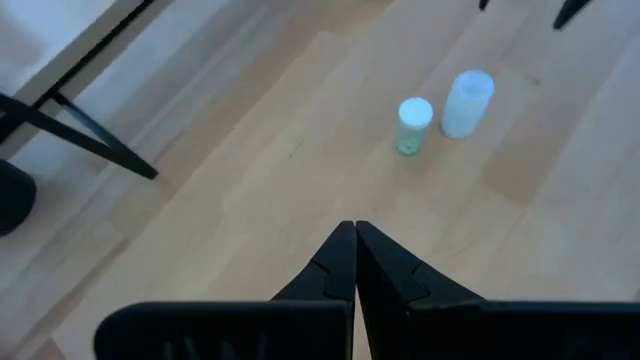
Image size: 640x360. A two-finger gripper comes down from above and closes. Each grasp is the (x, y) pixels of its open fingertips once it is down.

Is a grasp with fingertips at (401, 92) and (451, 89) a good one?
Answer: No

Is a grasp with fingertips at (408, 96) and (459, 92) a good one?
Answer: No

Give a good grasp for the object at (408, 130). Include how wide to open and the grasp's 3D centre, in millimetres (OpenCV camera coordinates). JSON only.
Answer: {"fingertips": [[385, 125], [439, 135]], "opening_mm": 48, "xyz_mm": [80, -48, 290]}

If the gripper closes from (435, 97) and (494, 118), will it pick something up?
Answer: Yes

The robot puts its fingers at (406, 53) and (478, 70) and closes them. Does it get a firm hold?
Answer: No

